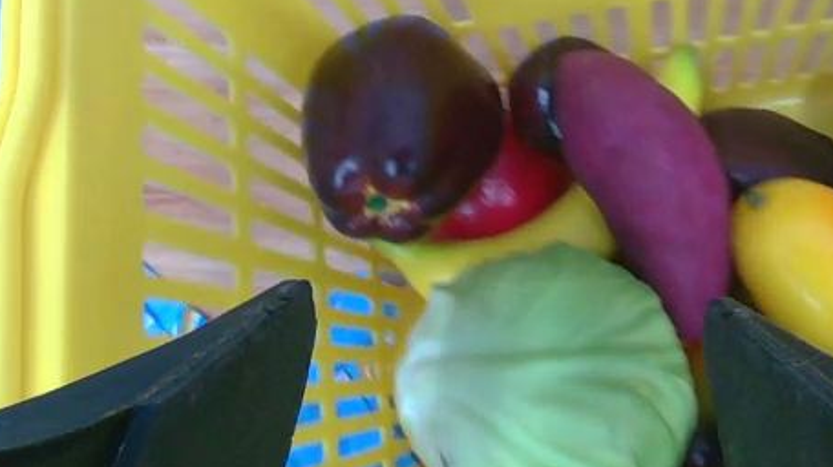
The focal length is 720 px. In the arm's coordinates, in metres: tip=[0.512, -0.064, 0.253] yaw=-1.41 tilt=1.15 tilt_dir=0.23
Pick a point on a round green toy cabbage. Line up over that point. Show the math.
Round green toy cabbage: pixel (545, 387)
Going straight down, the gripper lands at: (545, 341)
Gap right in the picture ≈ 0.000 m
Gap up in the picture ≈ -0.014 m
Picture right, in the arm's axes = (cos(yaw), sin(yaw)) = (cos(-1.41), sin(-1.41)) = (0.160, -0.987)
Picture up, in the arm's axes = (-sin(yaw), cos(yaw)) = (0.987, 0.160)
Move = gap right × picture right + gap up × picture up = 0.000 × (0.160, -0.987) + (-0.014) × (0.987, 0.160) = (-0.014, -0.002) m
Goal = tip + move = (0.512, -0.064) + (-0.014, -0.002) = (0.498, -0.066) m
Length of the move = √((-0.014)² + (-0.002)²) = 0.014 m
Already lined up (within 0.02 m)? 0.014 < 0.02, so yes
